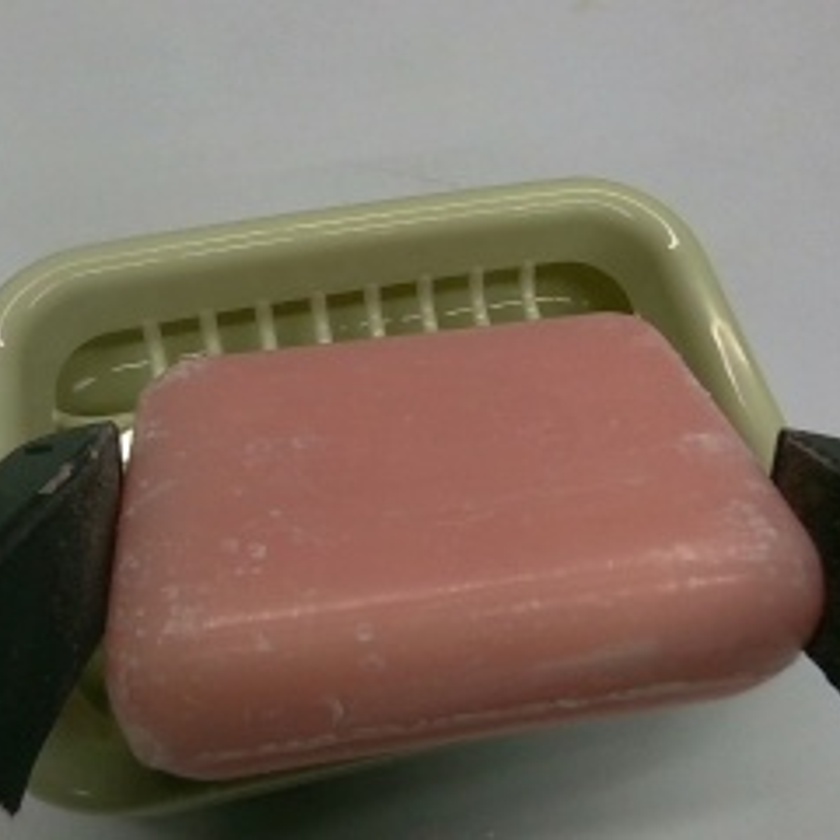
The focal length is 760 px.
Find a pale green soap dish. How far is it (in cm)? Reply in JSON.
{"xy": [551, 250], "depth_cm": 13.7}
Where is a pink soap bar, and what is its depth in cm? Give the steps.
Location: (463, 537)
Edge pixels: (112, 583), (771, 489)
Span in the image = √((771 − 112)² + (583 − 489)²) = 666 px
True span ≈ 6.5 cm
Distance = focal length × true span / span in the image = 760 × 6.5 / 666 = 7.4 cm
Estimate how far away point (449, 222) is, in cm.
13.0
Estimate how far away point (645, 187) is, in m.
0.18
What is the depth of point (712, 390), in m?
0.12
